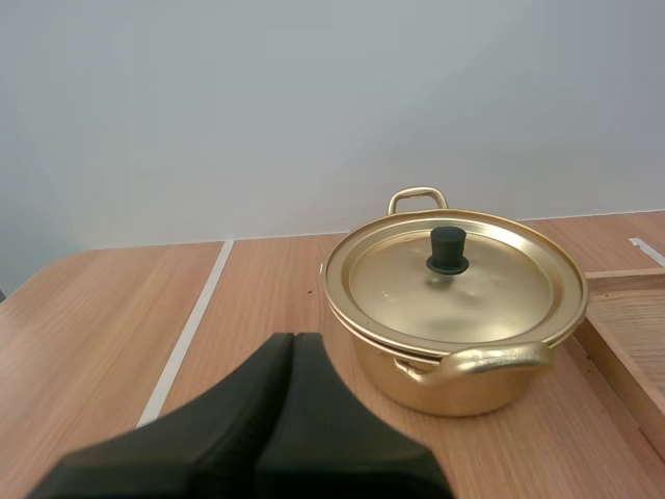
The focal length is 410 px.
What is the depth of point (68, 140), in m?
0.43
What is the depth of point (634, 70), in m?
0.39
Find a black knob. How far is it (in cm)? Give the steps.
Pixel: (447, 251)
Endpoints: (447, 226), (447, 274)
Apparent span = 274 - 226 = 48 px
True span: about 3.3 cm
Distance from the camera = focal length * true span / apparent span = 410 * 3.3 / 48 = 28.2 cm
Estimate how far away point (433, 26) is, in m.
0.37
